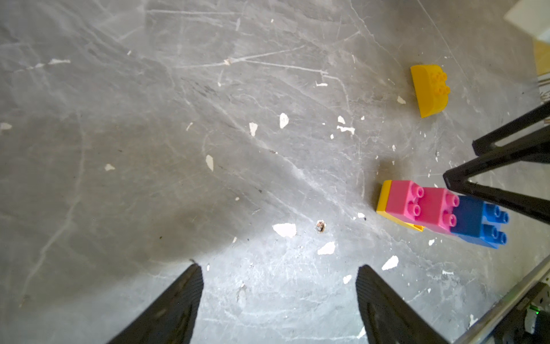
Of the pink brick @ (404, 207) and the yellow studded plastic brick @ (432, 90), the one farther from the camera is the yellow studded plastic brick.
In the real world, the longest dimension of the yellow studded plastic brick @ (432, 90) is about 5.6 cm.
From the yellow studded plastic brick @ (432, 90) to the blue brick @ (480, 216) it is 15.2 cm.
